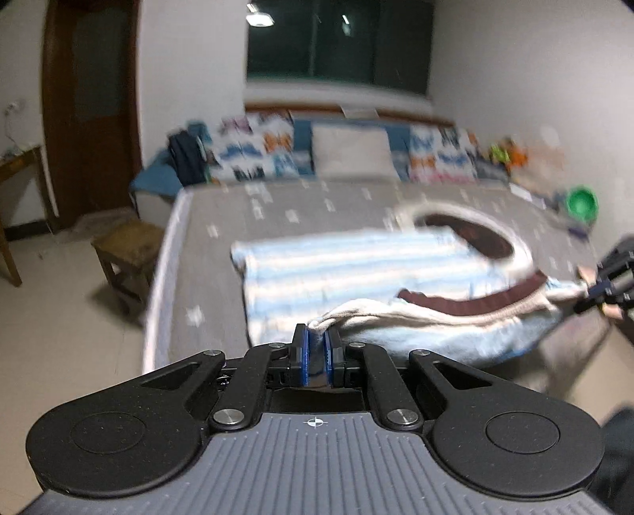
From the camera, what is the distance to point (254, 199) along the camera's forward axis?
652 millimetres

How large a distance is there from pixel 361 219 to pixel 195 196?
393 millimetres

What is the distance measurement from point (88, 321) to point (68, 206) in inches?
55.19

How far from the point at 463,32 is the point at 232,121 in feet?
8.223

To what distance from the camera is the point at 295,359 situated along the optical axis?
0.328 feet

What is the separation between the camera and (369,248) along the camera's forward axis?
48.0 centimetres

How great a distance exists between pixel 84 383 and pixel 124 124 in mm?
1896

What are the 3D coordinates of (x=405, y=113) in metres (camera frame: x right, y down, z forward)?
(0.865, -1.411, 2.508)

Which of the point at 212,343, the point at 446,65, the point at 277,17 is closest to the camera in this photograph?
the point at 212,343

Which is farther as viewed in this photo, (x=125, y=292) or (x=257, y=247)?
(x=125, y=292)

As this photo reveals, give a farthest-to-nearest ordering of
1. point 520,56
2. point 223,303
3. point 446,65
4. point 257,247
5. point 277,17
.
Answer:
point 446,65 → point 277,17 → point 520,56 → point 257,247 → point 223,303

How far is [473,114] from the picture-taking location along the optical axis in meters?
2.315

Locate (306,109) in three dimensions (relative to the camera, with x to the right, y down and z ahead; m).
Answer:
(-0.078, -1.204, 2.152)

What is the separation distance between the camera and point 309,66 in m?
2.440

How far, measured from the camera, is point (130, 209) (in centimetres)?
214.5

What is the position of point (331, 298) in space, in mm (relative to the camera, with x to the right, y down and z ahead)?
(20, 48, 370)

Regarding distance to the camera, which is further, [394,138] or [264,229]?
[394,138]

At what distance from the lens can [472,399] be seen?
0.200 ft

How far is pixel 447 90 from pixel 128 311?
11.065 ft

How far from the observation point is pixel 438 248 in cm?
47.5

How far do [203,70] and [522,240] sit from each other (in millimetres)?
2104

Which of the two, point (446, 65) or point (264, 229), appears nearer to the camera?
point (264, 229)

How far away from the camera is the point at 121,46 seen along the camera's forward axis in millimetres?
1452
